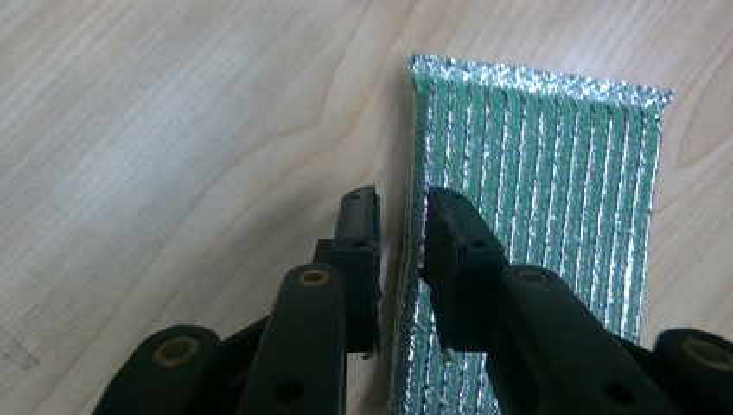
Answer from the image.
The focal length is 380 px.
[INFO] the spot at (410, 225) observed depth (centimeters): 12
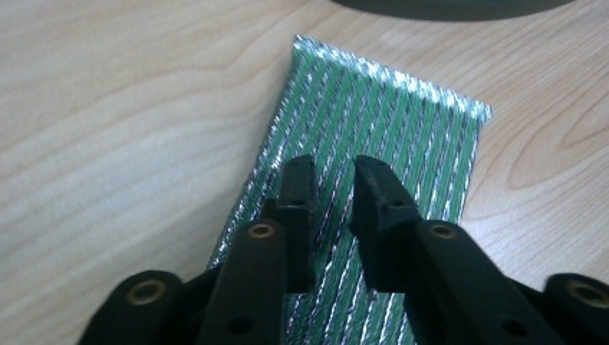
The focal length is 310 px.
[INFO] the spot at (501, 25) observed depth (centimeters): 17
